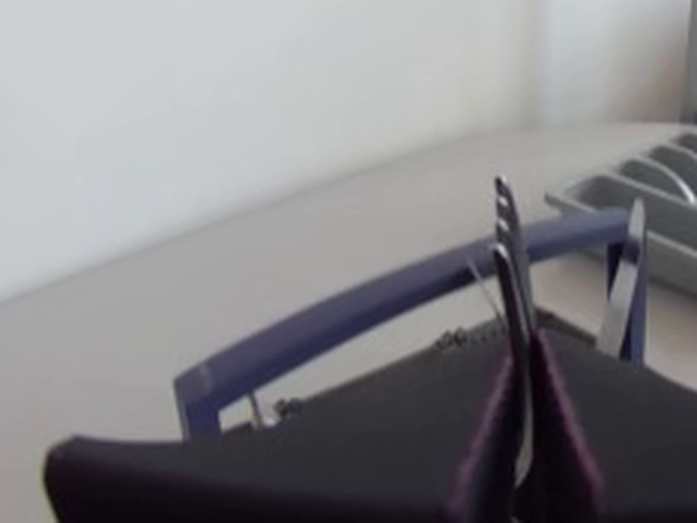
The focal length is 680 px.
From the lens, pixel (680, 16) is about 1.229 meters away.
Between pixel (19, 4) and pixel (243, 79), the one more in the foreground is pixel (19, 4).
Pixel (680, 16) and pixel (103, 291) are 1.222 meters apart.
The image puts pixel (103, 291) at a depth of 0.676 meters.
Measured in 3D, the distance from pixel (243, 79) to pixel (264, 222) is 0.166 meters.
